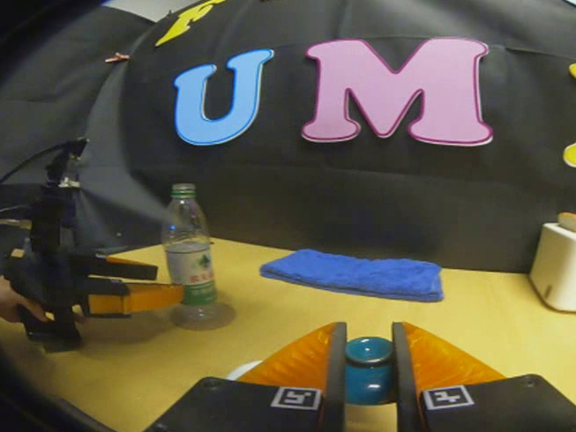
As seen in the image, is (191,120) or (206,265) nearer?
(206,265)

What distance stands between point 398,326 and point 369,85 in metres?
0.581

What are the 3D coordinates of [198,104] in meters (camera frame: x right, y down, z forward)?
(-0.298, -0.376, 0.772)

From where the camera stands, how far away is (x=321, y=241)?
2.290ft

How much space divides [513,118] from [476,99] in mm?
91

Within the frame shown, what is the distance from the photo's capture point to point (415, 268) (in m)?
0.530

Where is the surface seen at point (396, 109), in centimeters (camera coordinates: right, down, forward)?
(21.4, -25.9, 52.1)

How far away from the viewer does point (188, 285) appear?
13.66 inches

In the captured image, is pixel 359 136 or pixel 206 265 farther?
pixel 359 136

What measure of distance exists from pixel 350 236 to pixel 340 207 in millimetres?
83

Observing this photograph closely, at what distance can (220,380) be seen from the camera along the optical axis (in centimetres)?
7.8

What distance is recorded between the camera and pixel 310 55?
59.0 cm

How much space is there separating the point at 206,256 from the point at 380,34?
0.638 m

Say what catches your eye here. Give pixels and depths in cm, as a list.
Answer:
- coaster (203, 315): 36.9 cm
- bottle (188, 252): 34.1 cm
- teal lid (368, 356): 10.7 cm

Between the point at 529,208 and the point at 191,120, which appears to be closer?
the point at 529,208

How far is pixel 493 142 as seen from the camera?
435 millimetres

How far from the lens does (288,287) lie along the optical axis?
519mm

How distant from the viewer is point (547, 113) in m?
0.351
